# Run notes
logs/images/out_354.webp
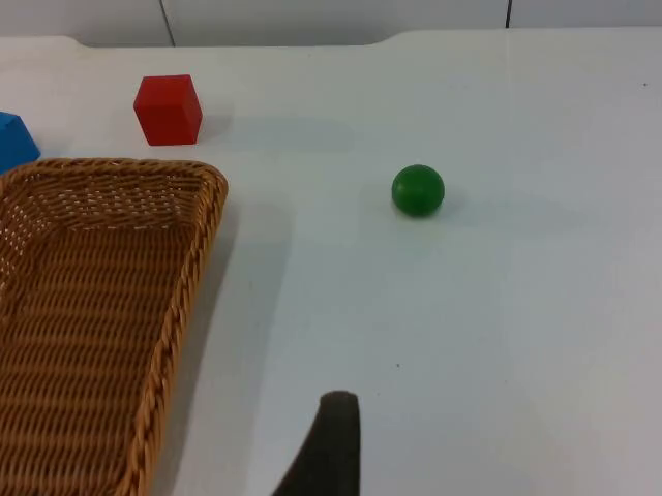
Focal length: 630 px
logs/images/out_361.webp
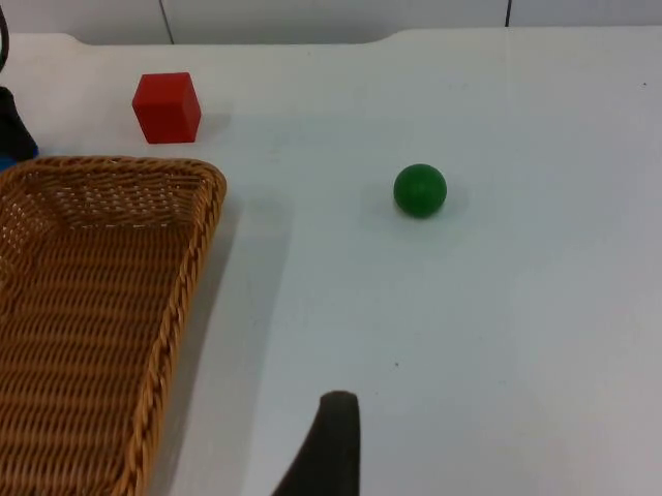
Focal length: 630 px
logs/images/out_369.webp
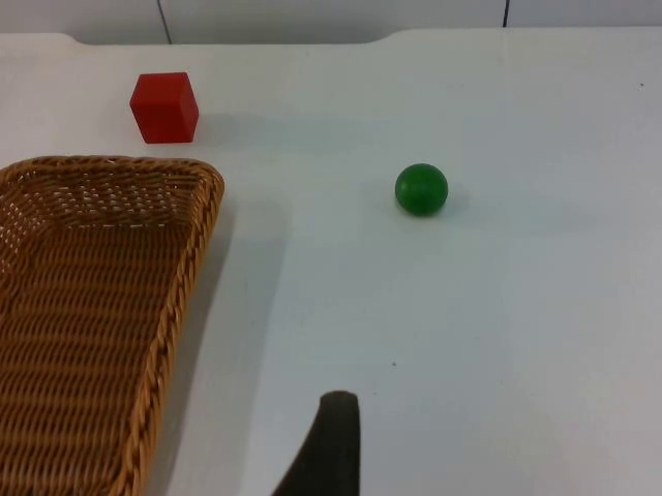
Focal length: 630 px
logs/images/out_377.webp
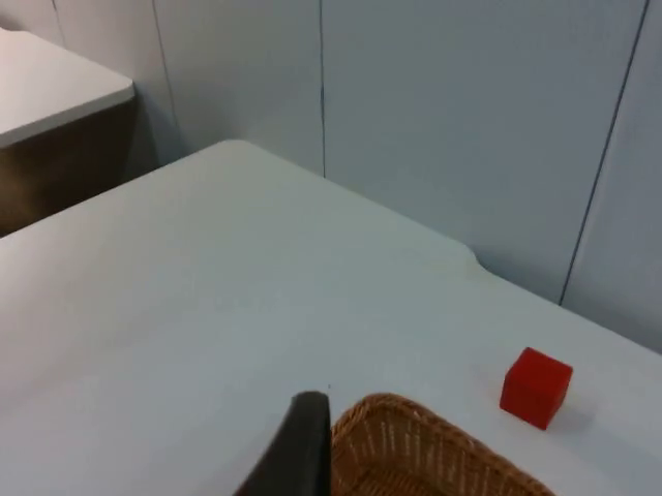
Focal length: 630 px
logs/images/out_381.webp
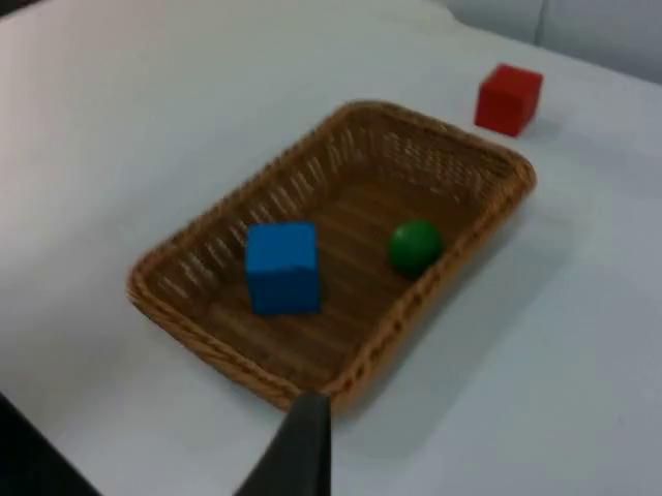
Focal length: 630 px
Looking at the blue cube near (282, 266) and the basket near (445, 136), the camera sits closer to the blue cube.
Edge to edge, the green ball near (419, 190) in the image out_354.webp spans 4.4 centimeters.
